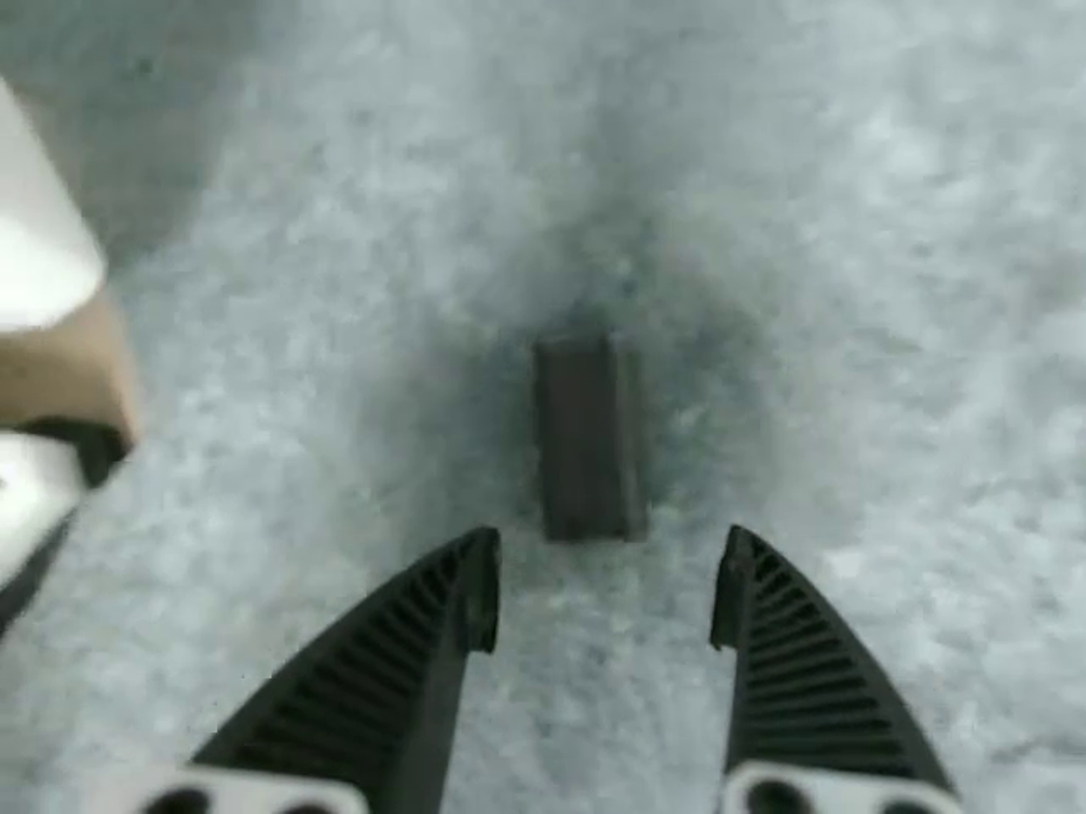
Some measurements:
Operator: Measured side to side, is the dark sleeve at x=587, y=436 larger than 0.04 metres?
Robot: No.
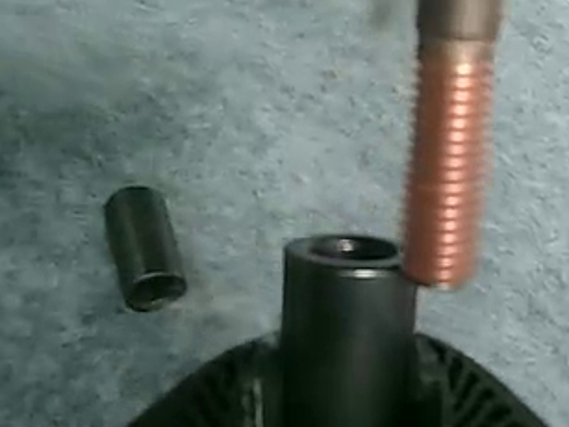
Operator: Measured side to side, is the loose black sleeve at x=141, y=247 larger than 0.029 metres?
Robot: No.
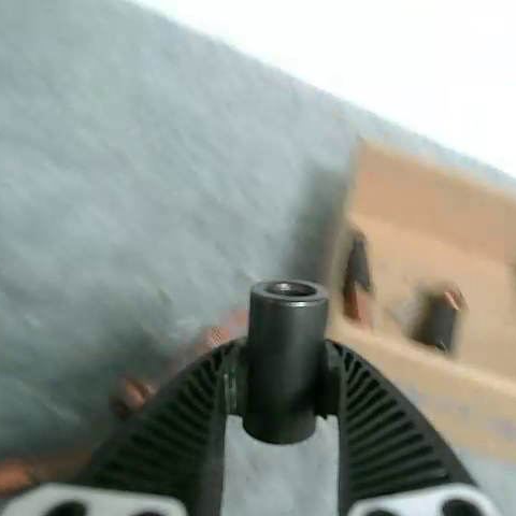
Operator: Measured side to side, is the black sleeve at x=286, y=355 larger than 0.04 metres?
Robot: No.
